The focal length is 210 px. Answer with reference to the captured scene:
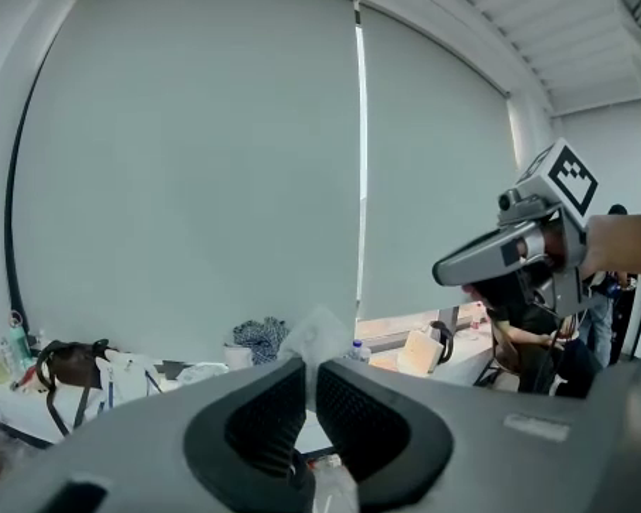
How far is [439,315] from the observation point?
1394mm

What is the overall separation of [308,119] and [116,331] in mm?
1208

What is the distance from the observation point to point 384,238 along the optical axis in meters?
0.995

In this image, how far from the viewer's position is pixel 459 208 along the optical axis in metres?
1.192

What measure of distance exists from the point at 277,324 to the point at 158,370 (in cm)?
63.1

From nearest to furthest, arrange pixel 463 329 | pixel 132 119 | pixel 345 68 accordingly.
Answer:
pixel 132 119 < pixel 345 68 < pixel 463 329

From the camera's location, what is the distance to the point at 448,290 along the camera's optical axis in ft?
3.944

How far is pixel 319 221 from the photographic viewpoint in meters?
0.870

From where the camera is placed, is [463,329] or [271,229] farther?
[463,329]

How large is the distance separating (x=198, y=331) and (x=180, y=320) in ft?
0.283

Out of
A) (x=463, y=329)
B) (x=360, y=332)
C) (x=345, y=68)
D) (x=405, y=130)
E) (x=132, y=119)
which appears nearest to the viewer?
(x=132, y=119)

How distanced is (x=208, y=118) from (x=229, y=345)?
890mm

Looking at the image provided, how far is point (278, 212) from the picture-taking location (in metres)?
0.811

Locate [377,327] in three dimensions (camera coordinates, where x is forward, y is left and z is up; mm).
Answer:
(1276, -359, -438)

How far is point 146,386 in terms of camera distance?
56.1 centimetres

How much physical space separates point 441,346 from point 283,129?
1.236m

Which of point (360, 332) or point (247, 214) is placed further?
point (360, 332)

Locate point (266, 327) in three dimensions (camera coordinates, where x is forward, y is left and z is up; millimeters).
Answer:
(716, 190, -251)

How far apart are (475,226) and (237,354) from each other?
1.557 m

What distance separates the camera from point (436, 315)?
4.702 ft

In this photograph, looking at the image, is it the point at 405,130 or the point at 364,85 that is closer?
the point at 364,85

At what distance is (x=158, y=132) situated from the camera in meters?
0.626

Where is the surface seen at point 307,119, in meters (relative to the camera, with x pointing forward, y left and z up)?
(0.813, 0.050, 0.582)
